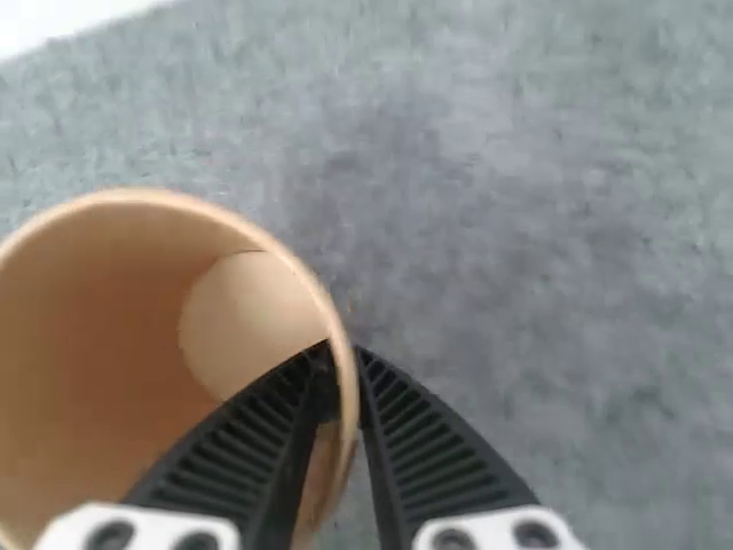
The upright cup @ (125, 344) lies at a distance from the spot at pixel (100, 33) of about 15.0 centimeters.
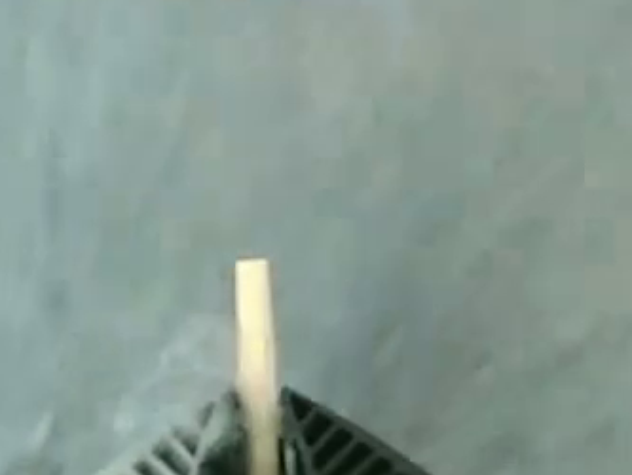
The spot at pixel (183, 266) lies at a distance from the chopstick @ (251, 331) of about 11.6 centimeters.
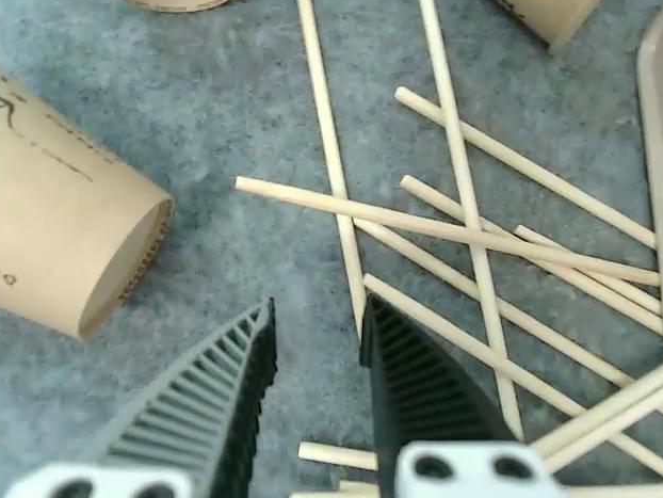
The spot at pixel (585, 468) lies at a distance from the crossing chopsticks @ (459, 235) of about 9.5 centimeters.
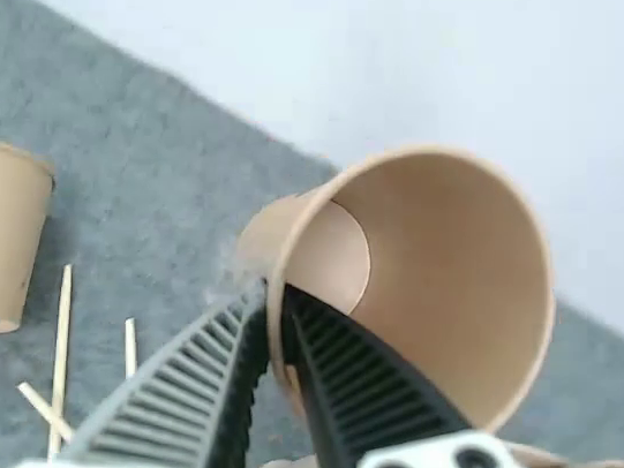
The spot at pixel (145, 321) lies at a distance from the spot at pixel (121, 359) of about 2.7 centimeters.
